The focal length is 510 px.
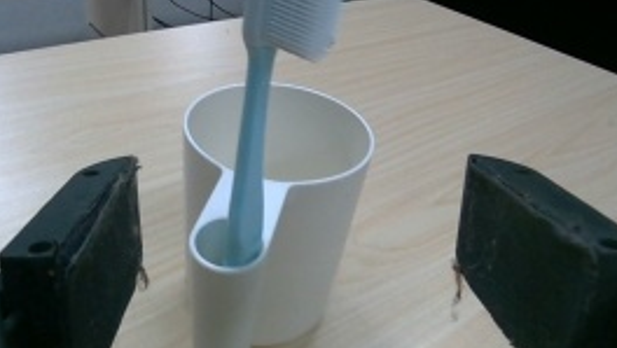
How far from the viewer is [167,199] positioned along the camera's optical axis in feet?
0.98

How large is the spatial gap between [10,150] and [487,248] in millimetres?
311

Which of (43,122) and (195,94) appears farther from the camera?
(195,94)

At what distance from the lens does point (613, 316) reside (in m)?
0.07

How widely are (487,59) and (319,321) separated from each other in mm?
405

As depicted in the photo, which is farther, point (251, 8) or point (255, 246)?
point (255, 246)

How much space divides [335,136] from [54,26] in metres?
1.96

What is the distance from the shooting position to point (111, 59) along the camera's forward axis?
17.07 inches

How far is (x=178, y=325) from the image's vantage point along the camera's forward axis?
9.08 inches

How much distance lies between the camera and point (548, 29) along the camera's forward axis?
1.10 metres

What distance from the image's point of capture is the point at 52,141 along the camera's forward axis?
325mm

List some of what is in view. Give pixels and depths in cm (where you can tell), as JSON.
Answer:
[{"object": "cup", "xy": [288, 211]}, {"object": "toothbrush", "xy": [258, 85], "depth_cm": 10.7}]

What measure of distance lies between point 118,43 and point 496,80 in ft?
1.20

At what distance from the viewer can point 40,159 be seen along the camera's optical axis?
12.10 inches

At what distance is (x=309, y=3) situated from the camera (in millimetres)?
89

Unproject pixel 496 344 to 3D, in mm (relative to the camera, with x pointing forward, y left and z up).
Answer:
(252, -88, -81)

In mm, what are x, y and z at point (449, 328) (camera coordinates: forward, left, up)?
(255, -67, -74)
